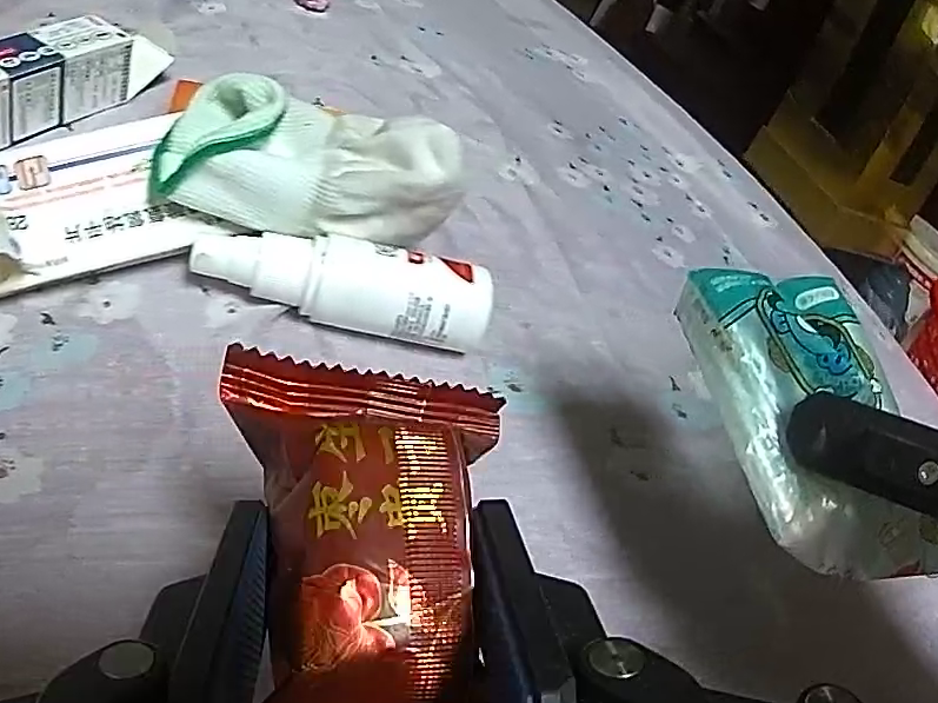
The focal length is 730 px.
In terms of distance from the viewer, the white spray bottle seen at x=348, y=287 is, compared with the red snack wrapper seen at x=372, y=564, farther.
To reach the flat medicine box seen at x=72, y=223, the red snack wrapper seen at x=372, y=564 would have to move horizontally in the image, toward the left.
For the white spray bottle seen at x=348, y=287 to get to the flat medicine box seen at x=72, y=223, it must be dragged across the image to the left.
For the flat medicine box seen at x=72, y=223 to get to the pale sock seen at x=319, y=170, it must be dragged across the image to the right.
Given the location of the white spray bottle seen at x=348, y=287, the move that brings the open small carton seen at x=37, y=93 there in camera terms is 13.5 cm right, 8.7 cm down and 4.2 cm back.
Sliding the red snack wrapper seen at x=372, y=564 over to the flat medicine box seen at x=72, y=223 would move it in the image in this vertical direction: up.
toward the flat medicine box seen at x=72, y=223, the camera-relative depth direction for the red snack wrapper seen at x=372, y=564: farther
